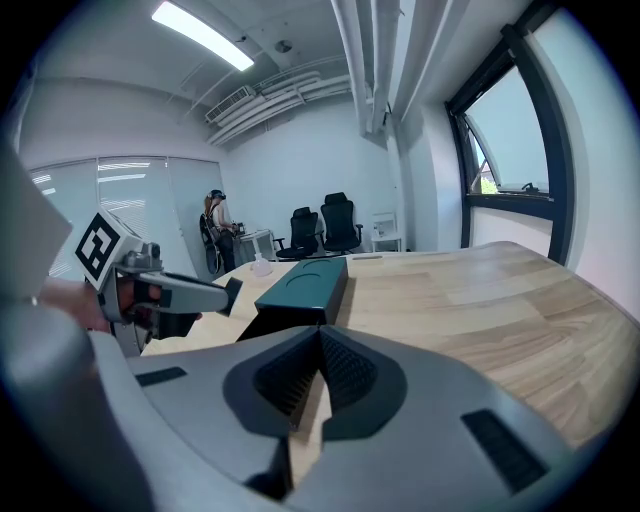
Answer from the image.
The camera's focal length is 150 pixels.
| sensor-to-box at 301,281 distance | 0.34 m. |
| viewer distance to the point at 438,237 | 1.22 m. |
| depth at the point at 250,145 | 2.49 m. |
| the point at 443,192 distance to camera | 1.08 m. |
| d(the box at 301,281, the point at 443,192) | 1.49 m. |
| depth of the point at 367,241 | 2.53 m. |
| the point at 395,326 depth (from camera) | 0.24 m. |
